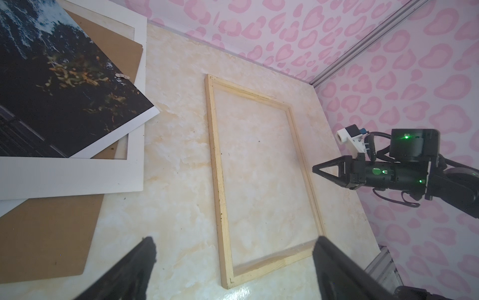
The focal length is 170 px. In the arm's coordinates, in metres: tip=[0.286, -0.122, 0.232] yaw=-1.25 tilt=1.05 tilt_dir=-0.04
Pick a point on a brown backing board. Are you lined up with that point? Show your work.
Brown backing board: pixel (47, 229)
Where the gripper would land, going straight down: (155, 245)
Gap right in the picture ≈ -0.129 m
Gap up in the picture ≈ 0.018 m
Picture right, in the arm's axes = (cos(yaw), sin(yaw)) = (cos(-1.25), sin(-1.25)) = (0.315, -0.949)
Picture up, in the arm's axes = (-sin(yaw), cos(yaw)) = (0.949, 0.315)
Move = gap right · picture right + gap up · picture up = -0.129 · (0.315, -0.949) + 0.018 · (0.949, 0.315) = (-0.024, 0.128) m
Target = tip + move = (0.286, -0.122) + (-0.024, 0.128) = (0.262, 0.006) m
Length of the move = √((-0.024)² + 0.128²) = 0.130 m
Lined up (within 0.02 m)? 0.130 ≥ 0.02, so no
